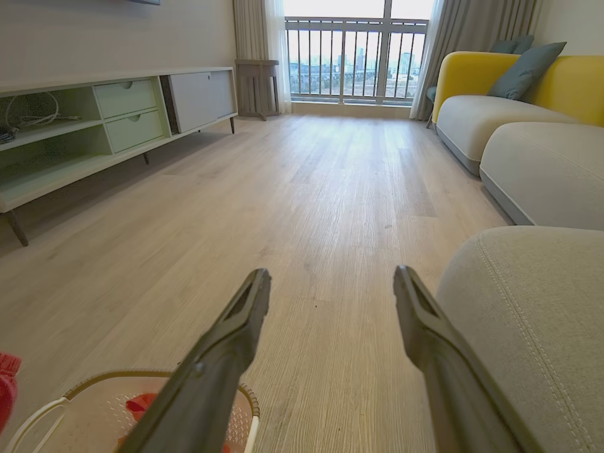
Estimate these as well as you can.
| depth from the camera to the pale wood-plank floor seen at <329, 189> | 161.2 centimetres |
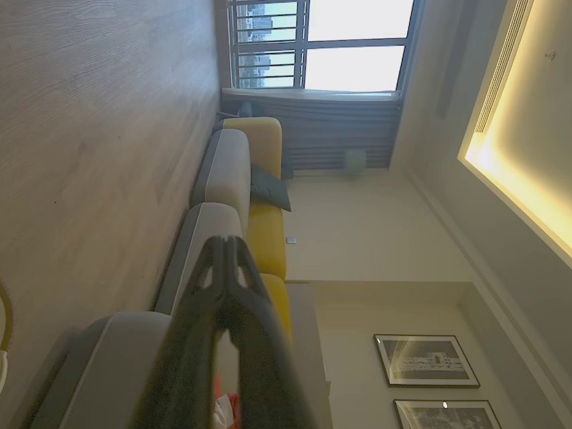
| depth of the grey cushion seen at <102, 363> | 64.9 centimetres |
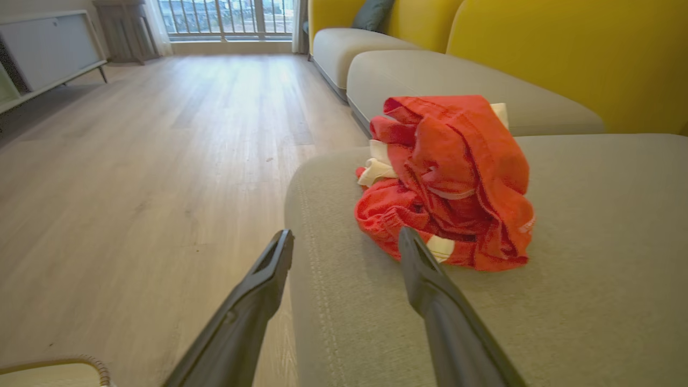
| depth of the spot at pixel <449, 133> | 22.6 centimetres |
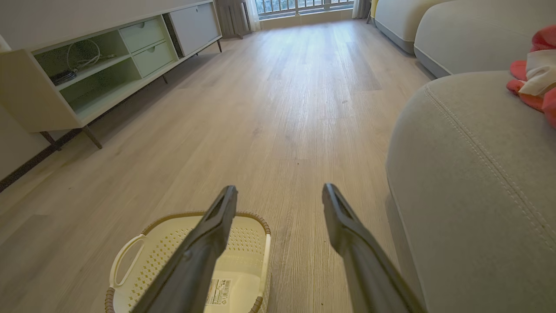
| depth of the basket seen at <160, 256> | 50.3 centimetres |
